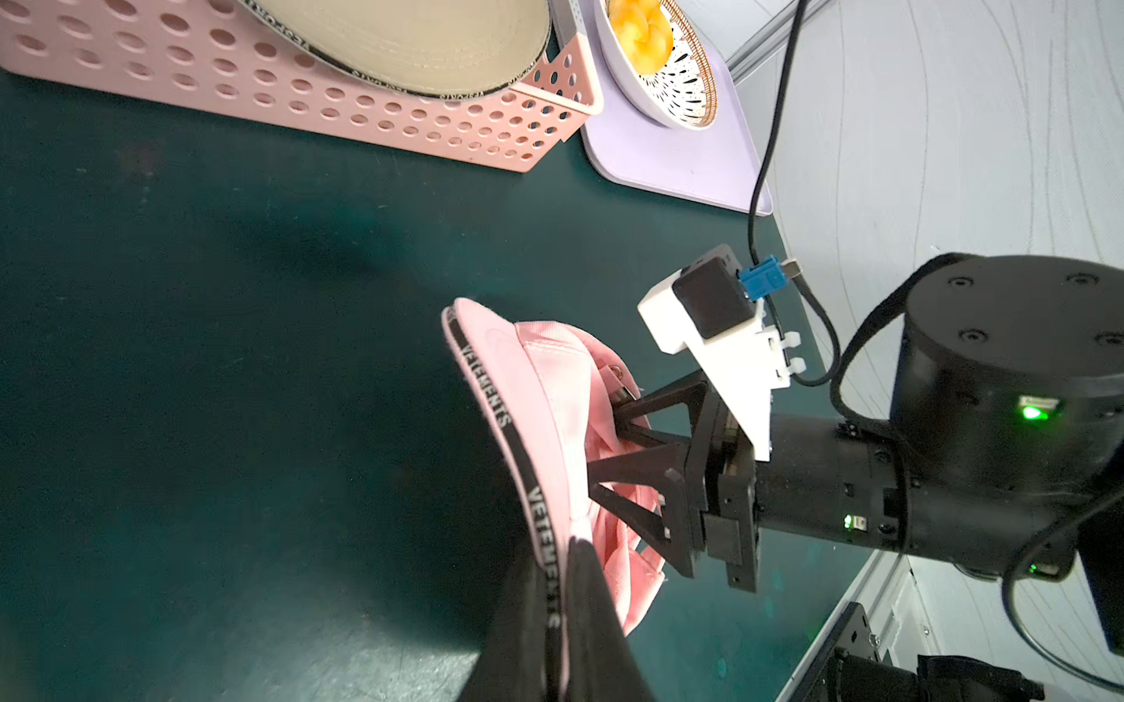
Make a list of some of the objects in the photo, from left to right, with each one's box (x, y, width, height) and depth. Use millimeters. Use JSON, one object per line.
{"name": "pink plastic basket", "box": [0, 0, 602, 172], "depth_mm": 172}
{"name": "beige cap", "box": [243, 0, 307, 99], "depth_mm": 181}
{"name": "light purple tray", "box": [581, 22, 179, 190], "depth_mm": 539}
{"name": "white patterned bowl", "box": [595, 0, 123, 130], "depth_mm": 510}
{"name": "yellow fruit", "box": [609, 0, 64, 75], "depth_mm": 433}

